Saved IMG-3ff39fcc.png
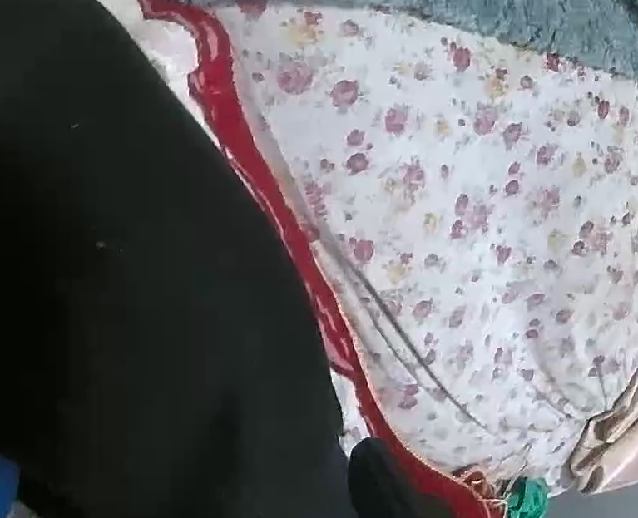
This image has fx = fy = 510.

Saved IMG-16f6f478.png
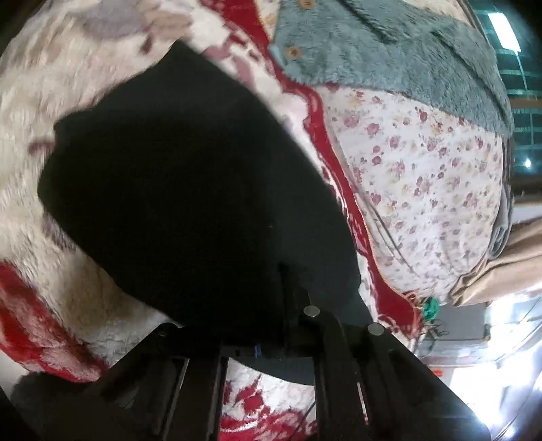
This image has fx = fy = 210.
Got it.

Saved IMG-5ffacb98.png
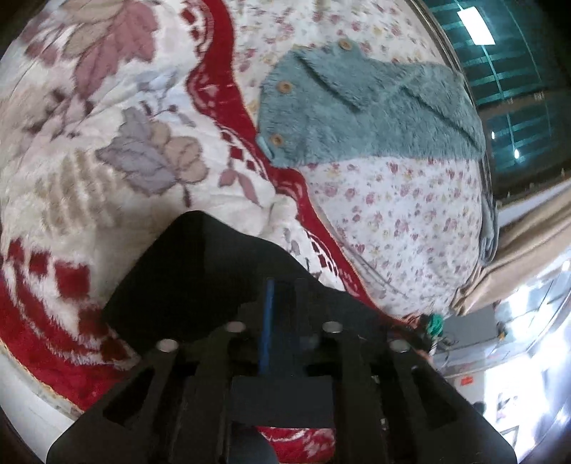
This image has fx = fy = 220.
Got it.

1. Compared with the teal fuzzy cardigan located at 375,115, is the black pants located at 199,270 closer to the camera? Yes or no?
Yes
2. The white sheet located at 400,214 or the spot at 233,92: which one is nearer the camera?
The spot at 233,92
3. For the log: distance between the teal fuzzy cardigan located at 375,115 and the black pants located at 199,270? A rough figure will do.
Roughly 483 mm
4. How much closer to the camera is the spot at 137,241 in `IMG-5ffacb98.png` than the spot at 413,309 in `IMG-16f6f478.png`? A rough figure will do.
427 mm
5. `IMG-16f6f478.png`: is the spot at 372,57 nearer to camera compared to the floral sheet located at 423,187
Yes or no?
Yes
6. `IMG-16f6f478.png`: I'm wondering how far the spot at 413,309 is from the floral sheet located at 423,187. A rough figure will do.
Roughly 453 mm
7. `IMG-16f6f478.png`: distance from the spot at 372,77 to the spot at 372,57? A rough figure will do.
Roughly 43 mm
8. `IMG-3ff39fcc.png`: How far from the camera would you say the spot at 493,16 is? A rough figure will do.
Roughly 475 mm
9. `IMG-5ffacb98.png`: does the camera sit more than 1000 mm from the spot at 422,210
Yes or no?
No
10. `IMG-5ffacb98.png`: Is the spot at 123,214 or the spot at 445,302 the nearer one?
The spot at 123,214
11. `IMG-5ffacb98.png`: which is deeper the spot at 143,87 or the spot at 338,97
The spot at 338,97
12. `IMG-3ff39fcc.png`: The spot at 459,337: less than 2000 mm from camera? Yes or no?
Yes
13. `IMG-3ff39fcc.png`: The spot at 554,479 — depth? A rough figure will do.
Roughly 924 mm
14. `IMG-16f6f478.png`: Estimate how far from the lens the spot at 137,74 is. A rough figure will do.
Roughly 89 mm
